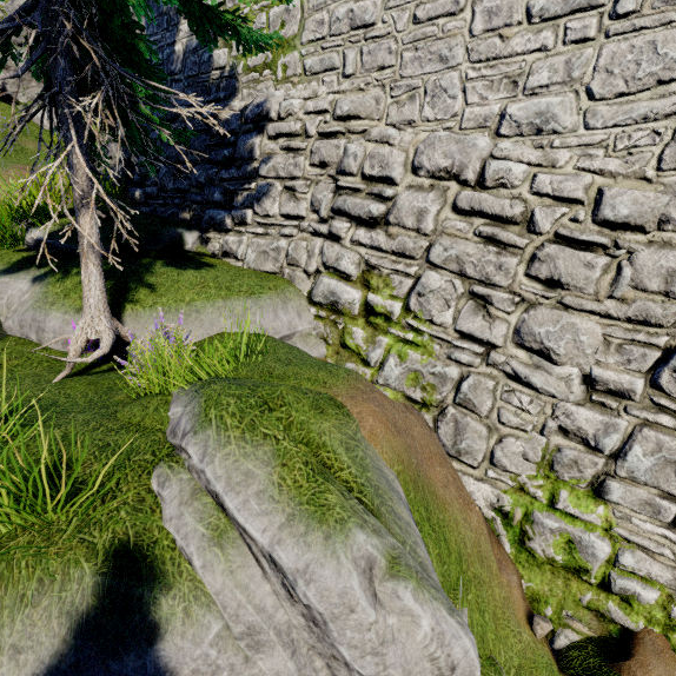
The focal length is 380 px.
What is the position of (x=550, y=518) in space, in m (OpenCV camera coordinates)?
(2.45, 2.09, 4.32)

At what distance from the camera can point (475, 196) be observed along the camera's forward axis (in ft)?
15.2

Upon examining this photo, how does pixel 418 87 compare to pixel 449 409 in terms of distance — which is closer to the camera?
pixel 449 409

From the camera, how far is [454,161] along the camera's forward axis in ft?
15.6

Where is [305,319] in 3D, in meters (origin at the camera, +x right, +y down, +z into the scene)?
(-0.51, -0.28, 5.90)

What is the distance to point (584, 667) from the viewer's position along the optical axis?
3.93 meters

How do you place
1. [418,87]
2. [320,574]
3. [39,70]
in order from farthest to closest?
1. [418,87]
2. [39,70]
3. [320,574]

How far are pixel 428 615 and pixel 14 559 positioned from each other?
211 centimetres

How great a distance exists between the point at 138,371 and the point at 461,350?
369 cm

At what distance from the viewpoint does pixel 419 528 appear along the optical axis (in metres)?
3.21

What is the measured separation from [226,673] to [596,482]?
417 cm

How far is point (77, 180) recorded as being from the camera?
4.00 m

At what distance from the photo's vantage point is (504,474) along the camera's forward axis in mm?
4660

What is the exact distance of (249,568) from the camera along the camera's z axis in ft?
6.68

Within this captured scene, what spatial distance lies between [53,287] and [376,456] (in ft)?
18.6

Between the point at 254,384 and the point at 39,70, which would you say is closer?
the point at 254,384

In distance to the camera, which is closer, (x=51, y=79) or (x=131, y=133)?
(x=51, y=79)

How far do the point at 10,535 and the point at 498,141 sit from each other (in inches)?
230

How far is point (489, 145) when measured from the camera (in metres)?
4.72

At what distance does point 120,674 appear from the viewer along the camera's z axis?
5.75 feet

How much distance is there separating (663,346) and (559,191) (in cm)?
196

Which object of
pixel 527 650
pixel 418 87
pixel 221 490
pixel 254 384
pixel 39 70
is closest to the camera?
pixel 221 490

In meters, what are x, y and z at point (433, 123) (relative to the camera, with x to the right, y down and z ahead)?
(1.32, -2.96, 5.30)
